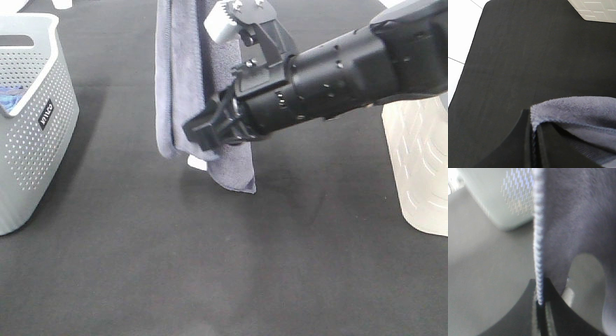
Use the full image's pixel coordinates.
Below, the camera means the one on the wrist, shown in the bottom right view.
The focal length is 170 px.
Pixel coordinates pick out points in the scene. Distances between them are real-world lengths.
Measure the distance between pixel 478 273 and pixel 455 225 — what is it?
191 millimetres

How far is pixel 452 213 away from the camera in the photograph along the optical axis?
53.4 cm

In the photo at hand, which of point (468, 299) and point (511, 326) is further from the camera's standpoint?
point (468, 299)

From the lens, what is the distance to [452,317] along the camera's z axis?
347 millimetres

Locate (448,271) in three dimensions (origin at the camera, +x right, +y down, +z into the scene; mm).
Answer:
(-191, 43, 413)

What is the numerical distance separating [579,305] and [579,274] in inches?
2.26

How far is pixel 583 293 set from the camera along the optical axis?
0.299m

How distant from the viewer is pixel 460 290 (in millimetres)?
375

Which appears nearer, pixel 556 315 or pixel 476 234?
pixel 556 315

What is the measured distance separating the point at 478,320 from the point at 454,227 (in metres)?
0.278

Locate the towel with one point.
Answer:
[584,214]

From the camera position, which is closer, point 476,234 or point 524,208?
point 524,208

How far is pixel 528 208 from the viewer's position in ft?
1.281

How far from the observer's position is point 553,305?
0.083 m

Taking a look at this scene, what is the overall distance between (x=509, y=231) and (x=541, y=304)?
346mm

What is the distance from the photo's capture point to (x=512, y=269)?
36.5 cm

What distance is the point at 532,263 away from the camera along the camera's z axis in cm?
36.1

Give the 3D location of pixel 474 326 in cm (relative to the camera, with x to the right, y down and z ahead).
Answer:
(-10.1, 13.2, 32.3)
